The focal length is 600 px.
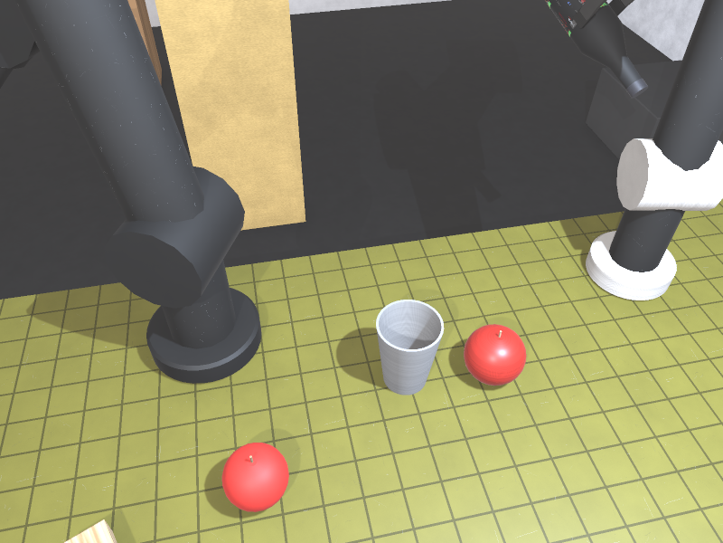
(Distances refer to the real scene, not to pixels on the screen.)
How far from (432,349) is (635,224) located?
348 millimetres

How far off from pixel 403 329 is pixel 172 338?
290 millimetres

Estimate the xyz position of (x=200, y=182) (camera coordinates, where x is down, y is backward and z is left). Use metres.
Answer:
(-0.097, -0.649, 0.175)

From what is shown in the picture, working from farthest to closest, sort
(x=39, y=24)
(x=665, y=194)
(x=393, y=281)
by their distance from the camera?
(x=393, y=281)
(x=665, y=194)
(x=39, y=24)

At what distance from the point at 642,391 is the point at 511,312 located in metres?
0.190

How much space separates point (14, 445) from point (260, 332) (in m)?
0.308

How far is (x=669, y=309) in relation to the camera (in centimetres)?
83.5

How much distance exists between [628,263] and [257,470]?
0.574 metres

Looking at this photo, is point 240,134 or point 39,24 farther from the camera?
point 240,134

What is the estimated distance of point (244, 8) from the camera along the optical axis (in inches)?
64.46

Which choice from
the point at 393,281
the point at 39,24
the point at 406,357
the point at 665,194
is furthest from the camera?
the point at 393,281

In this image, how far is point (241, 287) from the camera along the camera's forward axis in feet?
2.824

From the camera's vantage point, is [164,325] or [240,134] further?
[240,134]

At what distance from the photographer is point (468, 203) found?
2.295m

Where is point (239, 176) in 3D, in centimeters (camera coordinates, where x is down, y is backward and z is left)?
(-32.0, -200.7, 40.8)

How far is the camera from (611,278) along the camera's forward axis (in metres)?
0.837

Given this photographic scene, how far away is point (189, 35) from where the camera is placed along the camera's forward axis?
5.433 ft

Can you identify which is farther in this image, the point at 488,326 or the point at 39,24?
the point at 488,326

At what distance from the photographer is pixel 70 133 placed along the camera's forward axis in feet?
8.619

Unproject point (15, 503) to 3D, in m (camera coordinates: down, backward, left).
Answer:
(0.246, -0.634, 0.367)

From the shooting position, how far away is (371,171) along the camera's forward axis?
243.9 cm

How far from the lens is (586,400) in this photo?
0.729 metres

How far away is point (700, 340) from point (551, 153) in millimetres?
1876
